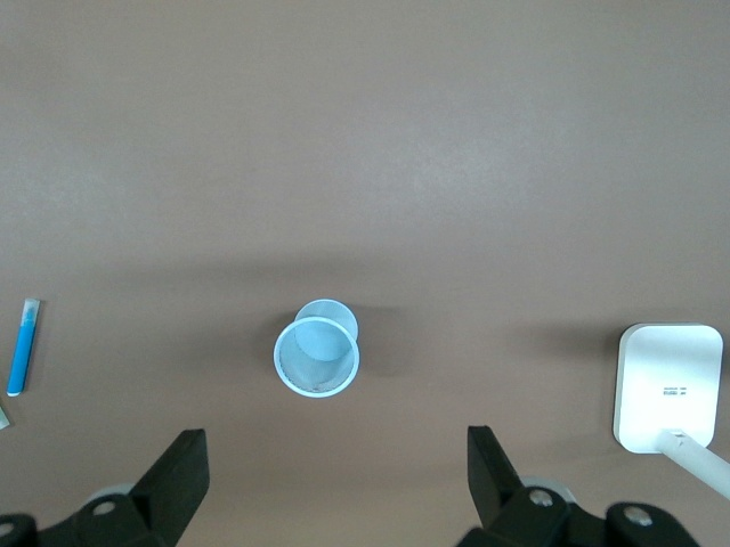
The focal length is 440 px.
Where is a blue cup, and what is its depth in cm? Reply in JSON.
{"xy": [315, 352], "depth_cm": 56.0}
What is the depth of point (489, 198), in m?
0.532
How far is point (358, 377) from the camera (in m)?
0.570
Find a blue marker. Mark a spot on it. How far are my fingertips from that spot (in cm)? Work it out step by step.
Where the fingertips would meet: pixel (338, 435), depth ~ 16.4 cm
Blue marker: pixel (24, 348), depth ~ 56.2 cm
Ahead = object depth - fingertip depth = 56.2 - 16.4 = 39.8 cm
Right of the fingertips ~ -43.1 cm
Down from the fingertips ~ 3.4 cm
Total distance = sqrt(ahead**2 + right**2 + down**2) = sqrt(39.8**2 + (-43.1)**2 + 3.4**2) = 58.8 cm
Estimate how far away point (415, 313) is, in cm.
55.5
